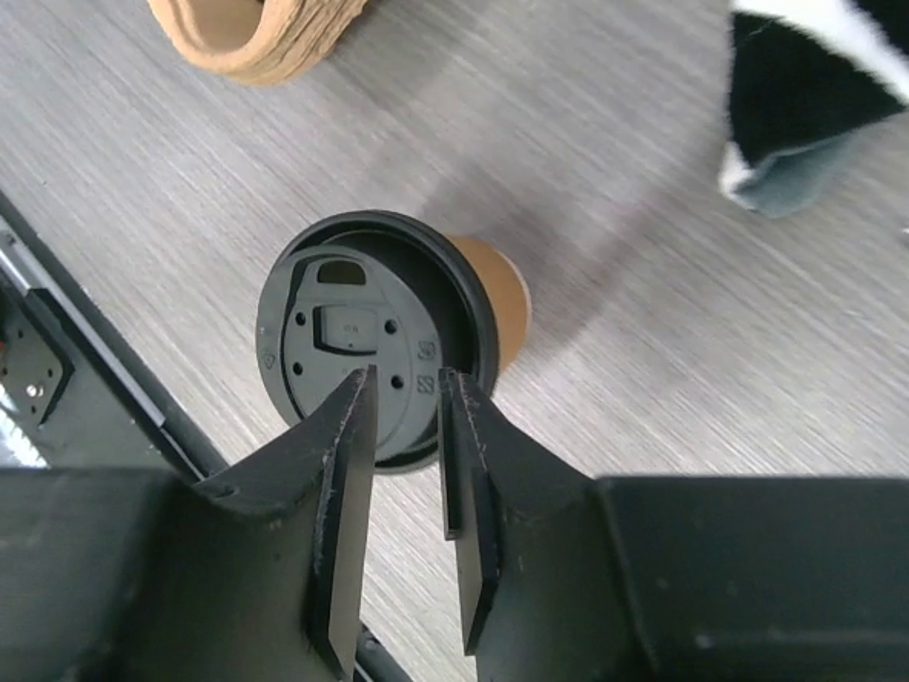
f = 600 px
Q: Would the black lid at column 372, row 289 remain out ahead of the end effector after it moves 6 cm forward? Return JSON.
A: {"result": false}
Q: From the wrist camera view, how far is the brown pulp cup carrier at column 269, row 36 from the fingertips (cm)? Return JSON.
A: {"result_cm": 15.2}
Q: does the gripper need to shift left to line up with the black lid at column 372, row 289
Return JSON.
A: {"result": true}
